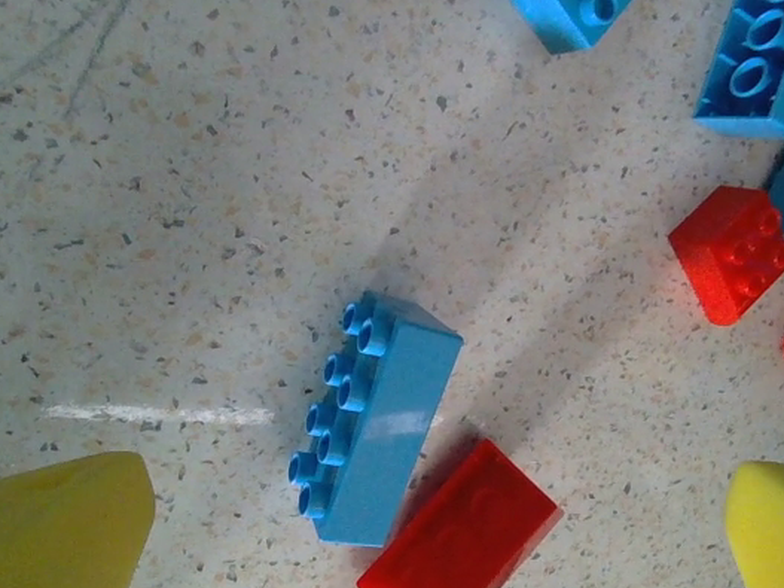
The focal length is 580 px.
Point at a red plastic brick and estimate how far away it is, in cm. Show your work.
Location: (490, 515)
Edges: (415, 515), (498, 587)
Size in the image = √((498 - 415)² + (587 - 515)²) = 110 px
Actual size ≈ 3.4 cm
Depth = focal length × actual size / size in the image = 580 × 3.4 / 110 = 17.9 cm
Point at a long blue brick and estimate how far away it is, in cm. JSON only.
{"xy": [387, 380], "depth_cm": 14.9}
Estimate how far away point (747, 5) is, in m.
0.200
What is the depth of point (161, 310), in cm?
15.3
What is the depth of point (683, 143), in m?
0.209
